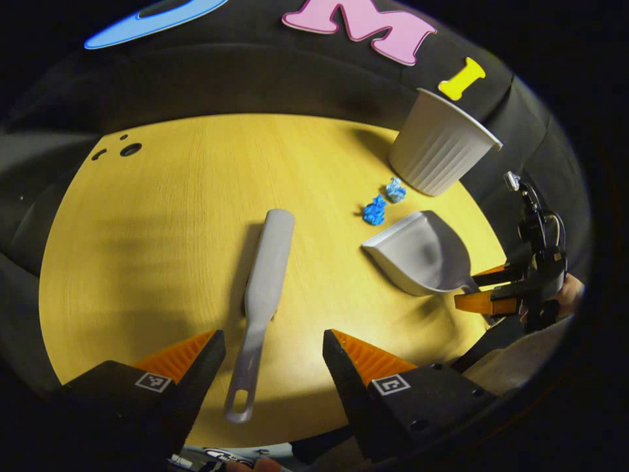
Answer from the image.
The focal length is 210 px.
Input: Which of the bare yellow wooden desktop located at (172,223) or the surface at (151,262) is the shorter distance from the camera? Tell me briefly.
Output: Closer: the surface at (151,262)
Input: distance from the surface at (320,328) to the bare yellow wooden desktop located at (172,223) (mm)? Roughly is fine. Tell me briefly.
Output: Just about 248 mm.
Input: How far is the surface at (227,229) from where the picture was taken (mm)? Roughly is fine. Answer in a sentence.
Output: It's 258 mm away.
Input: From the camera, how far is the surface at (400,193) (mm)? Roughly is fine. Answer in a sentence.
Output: I'd say 391 mm.
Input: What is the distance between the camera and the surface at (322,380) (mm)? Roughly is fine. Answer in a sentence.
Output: The depth is 192 mm.
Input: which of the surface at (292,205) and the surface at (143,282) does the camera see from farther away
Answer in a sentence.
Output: The surface at (292,205) is more distant.
